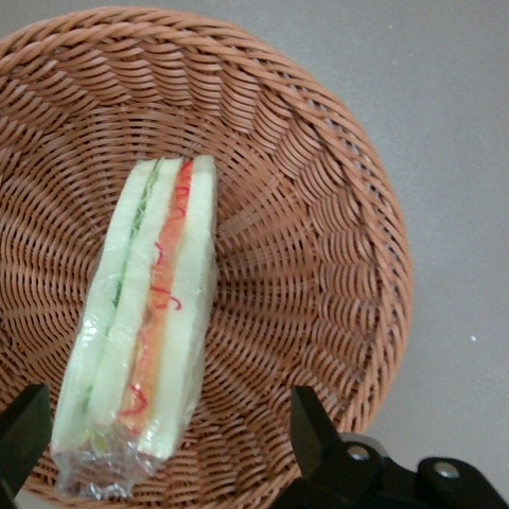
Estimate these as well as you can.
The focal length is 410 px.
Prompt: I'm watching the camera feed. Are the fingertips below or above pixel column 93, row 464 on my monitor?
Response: The fingertips appear above pixel column 93, row 464 in the image.

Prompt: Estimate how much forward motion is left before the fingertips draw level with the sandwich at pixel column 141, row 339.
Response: Approx. 0.8 cm.

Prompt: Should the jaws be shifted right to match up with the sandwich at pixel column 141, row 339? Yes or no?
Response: No.

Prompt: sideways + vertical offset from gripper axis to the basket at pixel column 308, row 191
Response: Translate 7.1 cm to the right and 7.9 cm up.

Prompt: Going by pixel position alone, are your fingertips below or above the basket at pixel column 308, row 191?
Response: In the photo, the fingertips are below the basket at pixel column 308, row 191.

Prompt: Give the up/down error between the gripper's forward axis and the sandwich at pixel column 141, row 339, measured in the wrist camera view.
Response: The sandwich at pixel column 141, row 339 is 1.9 cm up.

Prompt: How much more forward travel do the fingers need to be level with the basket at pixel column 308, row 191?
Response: The basket at pixel column 308, row 191: 8.2 cm.

